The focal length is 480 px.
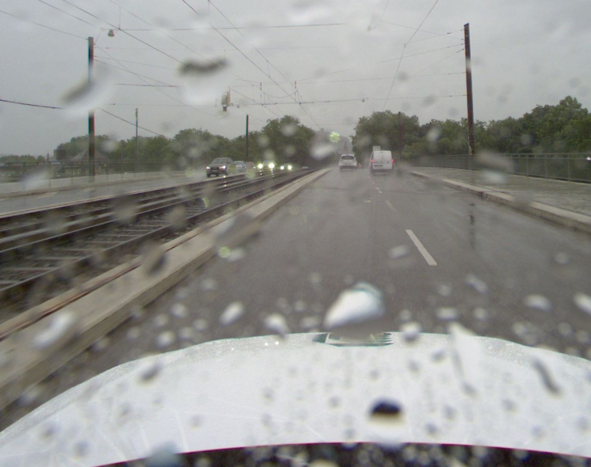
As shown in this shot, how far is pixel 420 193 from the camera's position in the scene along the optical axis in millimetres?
17619

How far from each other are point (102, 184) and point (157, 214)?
21.6m

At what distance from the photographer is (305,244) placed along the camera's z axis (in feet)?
27.1

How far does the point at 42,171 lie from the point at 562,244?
111 ft

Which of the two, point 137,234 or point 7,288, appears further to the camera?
point 137,234

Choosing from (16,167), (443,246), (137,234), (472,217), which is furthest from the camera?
(16,167)

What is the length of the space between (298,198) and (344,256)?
929 cm

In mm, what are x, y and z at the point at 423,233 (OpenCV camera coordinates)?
(2426, -10, 8985)

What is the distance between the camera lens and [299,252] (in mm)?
7694

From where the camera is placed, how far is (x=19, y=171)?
31573 millimetres

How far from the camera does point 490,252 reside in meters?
7.09

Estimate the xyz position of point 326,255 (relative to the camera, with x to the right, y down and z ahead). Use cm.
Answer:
(51, 30, 745)

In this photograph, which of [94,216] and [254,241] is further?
[94,216]

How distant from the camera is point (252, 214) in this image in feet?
36.0

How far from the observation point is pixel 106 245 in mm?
8771

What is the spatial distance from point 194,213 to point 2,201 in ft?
49.8

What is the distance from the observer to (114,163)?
4312 cm

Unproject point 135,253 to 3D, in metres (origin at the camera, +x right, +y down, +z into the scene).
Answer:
(-2.41, 0.25, 7.87)

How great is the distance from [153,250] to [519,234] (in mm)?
6360

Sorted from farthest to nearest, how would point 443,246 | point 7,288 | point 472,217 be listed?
point 472,217 → point 443,246 → point 7,288

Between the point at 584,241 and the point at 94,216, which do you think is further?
the point at 94,216

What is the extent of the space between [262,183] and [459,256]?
66.3 feet

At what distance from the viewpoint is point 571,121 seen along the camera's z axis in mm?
67756
